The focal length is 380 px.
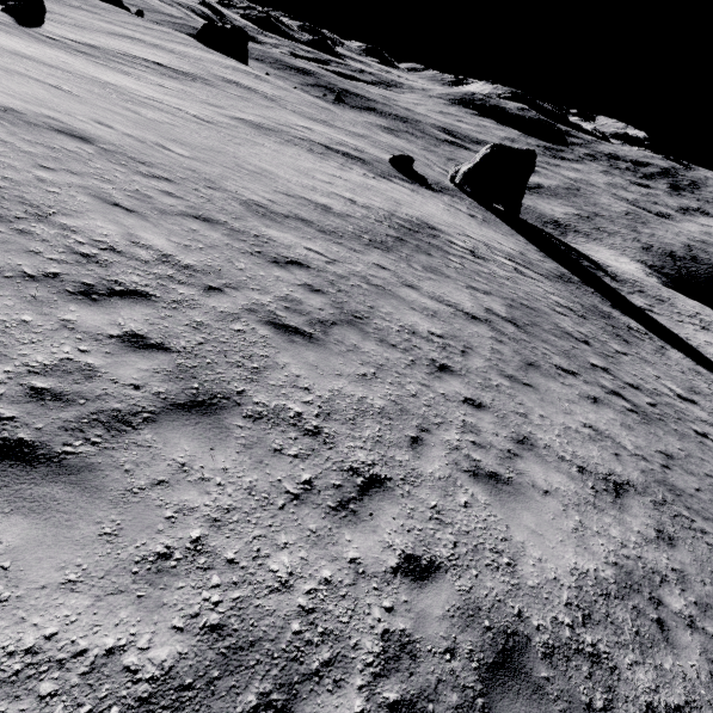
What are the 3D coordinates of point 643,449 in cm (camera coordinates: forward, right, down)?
(981, 733, 238)

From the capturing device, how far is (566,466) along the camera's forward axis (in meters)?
7.42

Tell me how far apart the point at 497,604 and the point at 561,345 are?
11.5 m

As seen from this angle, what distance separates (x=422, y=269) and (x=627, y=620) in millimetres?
10901

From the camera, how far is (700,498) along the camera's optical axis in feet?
29.9

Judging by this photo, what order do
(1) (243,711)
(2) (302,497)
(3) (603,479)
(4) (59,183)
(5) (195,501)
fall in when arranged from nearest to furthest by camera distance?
(1) (243,711) < (5) (195,501) < (2) (302,497) < (4) (59,183) < (3) (603,479)

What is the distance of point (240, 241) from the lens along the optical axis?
8477mm

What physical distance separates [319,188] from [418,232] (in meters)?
5.08

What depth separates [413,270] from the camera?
13113mm

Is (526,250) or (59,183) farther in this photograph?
(526,250)

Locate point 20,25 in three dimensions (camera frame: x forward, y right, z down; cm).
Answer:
(2839, -2487, -2450)

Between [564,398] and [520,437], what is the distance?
11.4 ft

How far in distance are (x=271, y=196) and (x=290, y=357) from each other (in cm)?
924

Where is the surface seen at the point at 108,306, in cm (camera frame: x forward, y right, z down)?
(486, -318, -64)

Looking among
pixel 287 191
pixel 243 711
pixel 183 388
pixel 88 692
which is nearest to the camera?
pixel 88 692

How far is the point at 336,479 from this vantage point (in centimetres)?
452

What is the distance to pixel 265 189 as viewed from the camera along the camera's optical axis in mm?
13643

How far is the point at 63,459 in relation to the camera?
3195mm

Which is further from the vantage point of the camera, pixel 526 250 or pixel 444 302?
pixel 526 250

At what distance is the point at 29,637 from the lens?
229 cm

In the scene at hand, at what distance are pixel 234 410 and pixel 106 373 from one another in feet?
4.58

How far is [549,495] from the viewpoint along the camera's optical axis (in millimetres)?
6439

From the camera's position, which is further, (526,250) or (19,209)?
(526,250)
